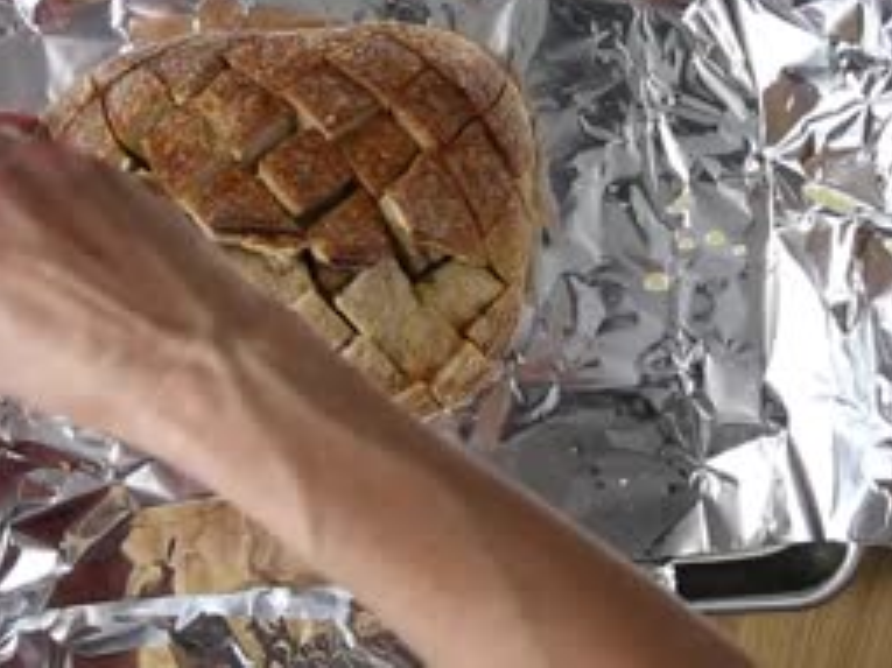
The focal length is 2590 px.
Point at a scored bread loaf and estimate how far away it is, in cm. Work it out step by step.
Pixel: (344, 183)
Endpoints: (120, 57), (522, 288)
Apparent size = √((522 - 120)² + (288 - 57)²) = 464 px
True size ≈ 18.1 cm
Distance = focal length × true size / apparent size = 2590 × 18.1 / 464 = 101.0 cm
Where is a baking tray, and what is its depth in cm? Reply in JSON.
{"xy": [708, 585], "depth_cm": 102.6}
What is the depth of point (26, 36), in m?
1.02
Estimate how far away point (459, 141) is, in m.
1.01
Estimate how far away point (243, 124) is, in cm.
100.5
